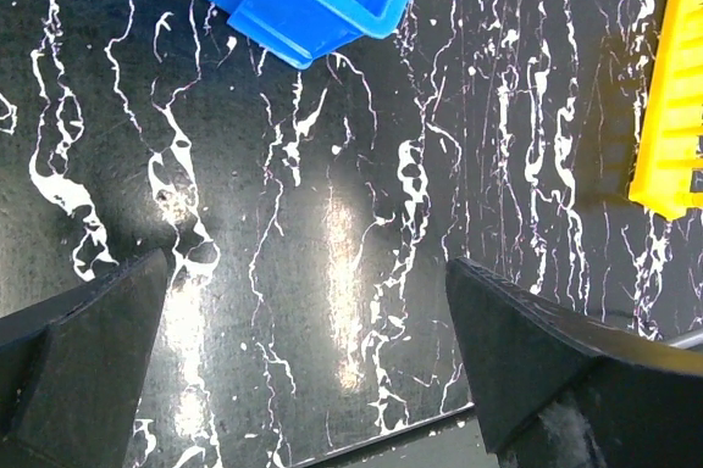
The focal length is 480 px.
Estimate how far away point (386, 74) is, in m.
0.323
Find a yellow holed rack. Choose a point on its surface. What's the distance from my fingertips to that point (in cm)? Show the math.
Where the fingertips would meet: pixel (308, 264), depth ~ 14.9 cm
Yellow holed rack: pixel (677, 113), depth ~ 46.0 cm
Ahead = object depth - fingertip depth = 46.0 - 14.9 = 31.1 cm
Right of the fingertips ~ 35.8 cm
Down from the fingertips ~ -10.7 cm
Total distance = sqrt(ahead**2 + right**2 + down**2) = sqrt(31.1**2 + 35.8**2 + (-10.7)**2) = 48.6 cm
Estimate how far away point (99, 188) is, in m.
0.241
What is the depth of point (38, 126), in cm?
22.8
